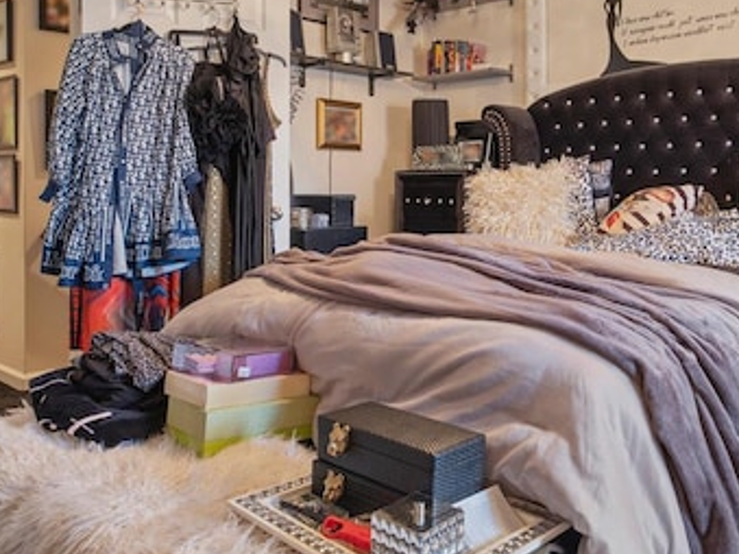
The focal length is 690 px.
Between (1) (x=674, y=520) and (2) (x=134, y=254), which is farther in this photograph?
(2) (x=134, y=254)

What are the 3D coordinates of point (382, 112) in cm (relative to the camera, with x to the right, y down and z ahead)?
(10, -109, 452)

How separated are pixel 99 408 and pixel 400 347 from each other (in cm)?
73

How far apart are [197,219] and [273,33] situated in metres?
1.01

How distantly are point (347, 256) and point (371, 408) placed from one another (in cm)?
91

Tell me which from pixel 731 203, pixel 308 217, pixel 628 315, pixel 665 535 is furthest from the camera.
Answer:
pixel 308 217

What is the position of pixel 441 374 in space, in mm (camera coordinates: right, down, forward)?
(152, 193, 1422)

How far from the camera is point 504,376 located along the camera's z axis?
1307 mm

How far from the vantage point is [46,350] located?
14.0 ft

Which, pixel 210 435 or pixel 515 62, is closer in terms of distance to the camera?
pixel 210 435

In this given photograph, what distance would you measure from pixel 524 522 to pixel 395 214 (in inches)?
139

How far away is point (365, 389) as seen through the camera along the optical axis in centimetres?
159

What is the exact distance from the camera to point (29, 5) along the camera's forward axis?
13.5 feet

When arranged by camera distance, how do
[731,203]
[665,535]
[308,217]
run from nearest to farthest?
[665,535] → [731,203] → [308,217]

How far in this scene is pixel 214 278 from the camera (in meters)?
3.39

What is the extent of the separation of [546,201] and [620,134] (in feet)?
2.15

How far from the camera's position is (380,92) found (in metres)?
4.49

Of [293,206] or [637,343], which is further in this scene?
[293,206]

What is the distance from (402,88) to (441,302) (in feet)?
10.7

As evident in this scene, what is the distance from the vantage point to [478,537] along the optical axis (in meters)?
1.13

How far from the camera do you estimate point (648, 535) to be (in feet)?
3.74

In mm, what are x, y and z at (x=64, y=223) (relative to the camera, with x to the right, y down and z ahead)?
(-1251, -239, 3131)

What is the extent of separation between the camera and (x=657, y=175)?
338 centimetres
